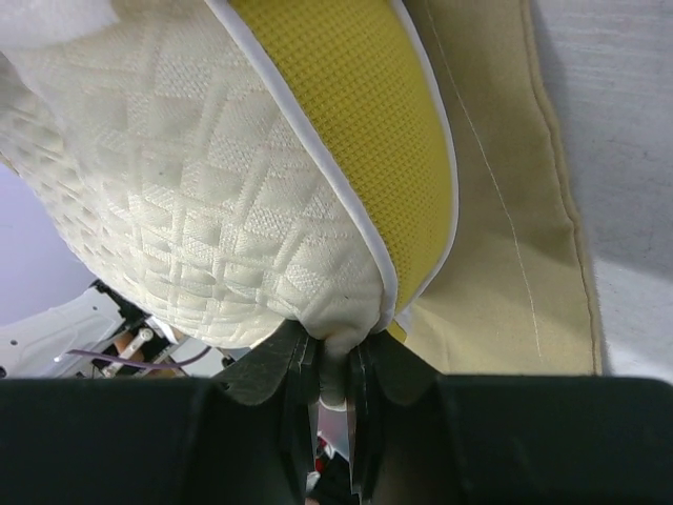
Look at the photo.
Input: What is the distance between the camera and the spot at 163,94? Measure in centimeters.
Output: 11.9 centimeters
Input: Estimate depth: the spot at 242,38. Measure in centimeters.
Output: 10.2 centimeters
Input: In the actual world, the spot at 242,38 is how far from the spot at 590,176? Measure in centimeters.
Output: 9.5 centimeters
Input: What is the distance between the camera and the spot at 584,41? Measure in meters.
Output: 0.088 meters
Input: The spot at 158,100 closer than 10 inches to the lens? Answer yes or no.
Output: yes
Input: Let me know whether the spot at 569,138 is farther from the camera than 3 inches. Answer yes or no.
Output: yes
